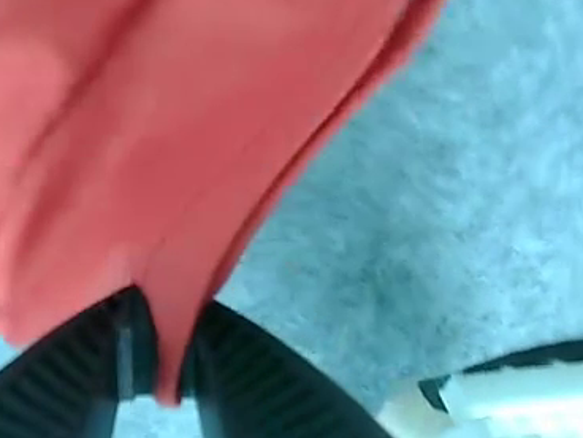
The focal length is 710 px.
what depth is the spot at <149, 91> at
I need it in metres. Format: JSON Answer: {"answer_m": 0.17}
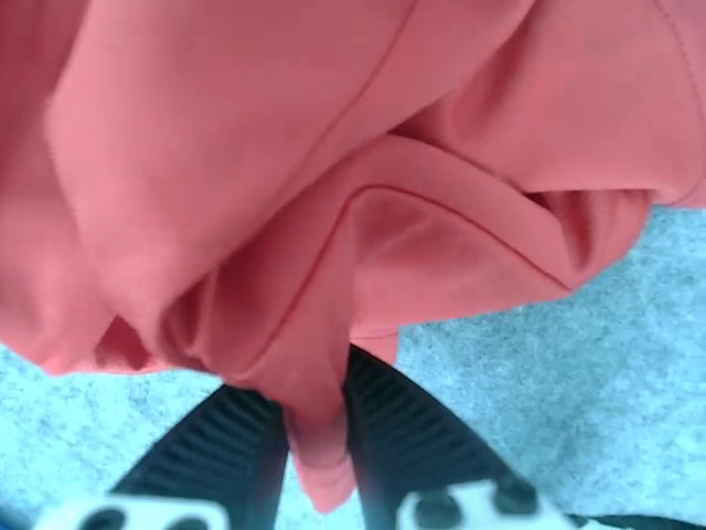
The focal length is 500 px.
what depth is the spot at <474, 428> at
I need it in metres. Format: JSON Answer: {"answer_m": 0.19}
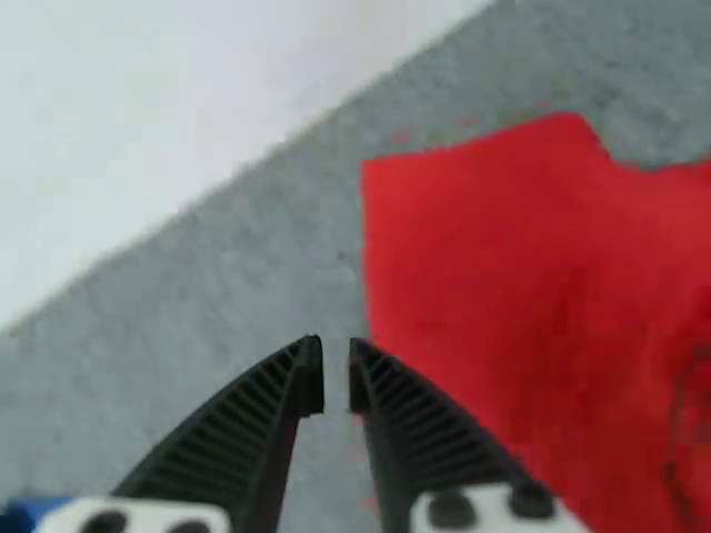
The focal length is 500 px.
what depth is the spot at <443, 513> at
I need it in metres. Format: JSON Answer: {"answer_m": 0.07}
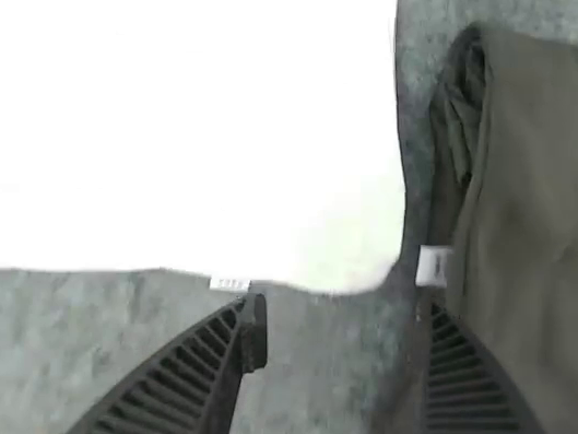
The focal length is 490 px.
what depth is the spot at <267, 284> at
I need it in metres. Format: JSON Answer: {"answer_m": 0.19}
